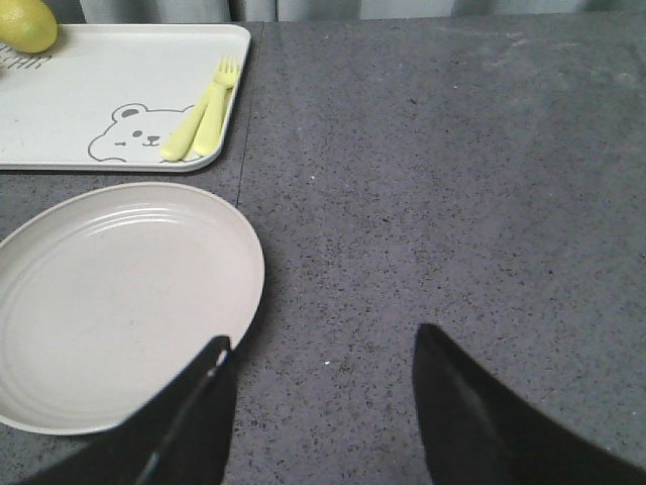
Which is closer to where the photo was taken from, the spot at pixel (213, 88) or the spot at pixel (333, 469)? spot at pixel (333, 469)
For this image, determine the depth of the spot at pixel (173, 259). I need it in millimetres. 373
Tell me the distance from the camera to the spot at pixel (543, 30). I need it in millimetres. 611
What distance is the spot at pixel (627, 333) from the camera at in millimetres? 327
